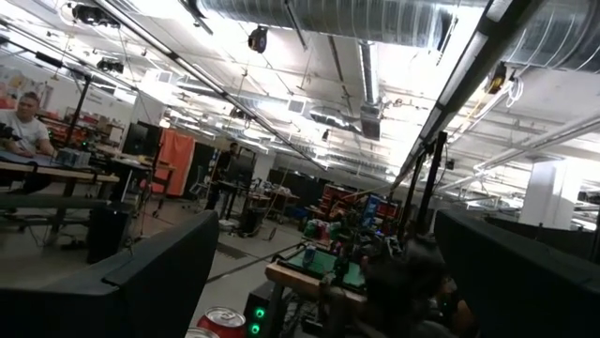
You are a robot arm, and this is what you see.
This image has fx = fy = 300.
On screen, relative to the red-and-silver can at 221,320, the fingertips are higher.
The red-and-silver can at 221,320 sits 0.343 meters from the gripper's fingertips.
